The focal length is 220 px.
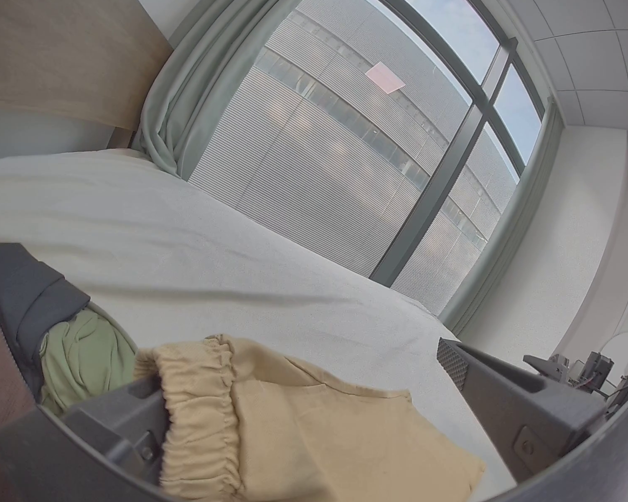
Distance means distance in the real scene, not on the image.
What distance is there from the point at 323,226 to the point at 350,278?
37.2cm

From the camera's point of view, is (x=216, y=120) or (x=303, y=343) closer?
(x=303, y=343)

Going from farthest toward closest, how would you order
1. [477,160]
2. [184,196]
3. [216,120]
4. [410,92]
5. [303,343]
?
1. [477,160]
2. [410,92]
3. [216,120]
4. [184,196]
5. [303,343]

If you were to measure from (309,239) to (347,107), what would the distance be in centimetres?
78.0

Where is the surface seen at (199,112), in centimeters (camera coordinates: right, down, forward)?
(-48.8, -56.7, 74.5)

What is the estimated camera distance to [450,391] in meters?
0.459

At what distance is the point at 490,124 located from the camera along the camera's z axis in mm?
1221

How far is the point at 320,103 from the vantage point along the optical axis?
991 millimetres

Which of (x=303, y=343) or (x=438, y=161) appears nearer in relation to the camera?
(x=303, y=343)

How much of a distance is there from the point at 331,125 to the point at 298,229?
1.981 ft

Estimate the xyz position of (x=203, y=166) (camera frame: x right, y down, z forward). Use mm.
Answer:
(-555, -411, 967)

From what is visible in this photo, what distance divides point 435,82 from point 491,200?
1.050 metres

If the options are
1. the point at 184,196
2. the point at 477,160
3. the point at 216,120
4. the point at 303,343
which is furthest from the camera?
the point at 477,160

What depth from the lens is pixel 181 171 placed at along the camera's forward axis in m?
0.869

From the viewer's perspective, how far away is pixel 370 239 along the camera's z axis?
4.546 feet

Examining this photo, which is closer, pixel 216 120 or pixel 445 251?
pixel 216 120

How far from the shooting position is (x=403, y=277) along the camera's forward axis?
4.610ft

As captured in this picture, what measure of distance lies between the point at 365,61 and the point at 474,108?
950 mm

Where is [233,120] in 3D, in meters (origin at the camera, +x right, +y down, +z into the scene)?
(-0.403, -0.631, 0.922)

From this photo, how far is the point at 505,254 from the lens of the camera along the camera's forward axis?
4.779 feet

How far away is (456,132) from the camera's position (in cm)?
125.1

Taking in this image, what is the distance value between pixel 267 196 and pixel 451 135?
1361 mm

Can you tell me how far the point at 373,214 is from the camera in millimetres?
1322
